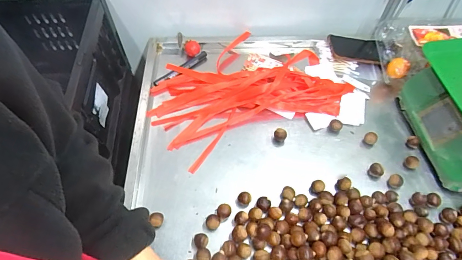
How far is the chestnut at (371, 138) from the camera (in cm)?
58.2
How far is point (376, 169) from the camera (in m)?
0.530
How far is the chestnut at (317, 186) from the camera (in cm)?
52.0
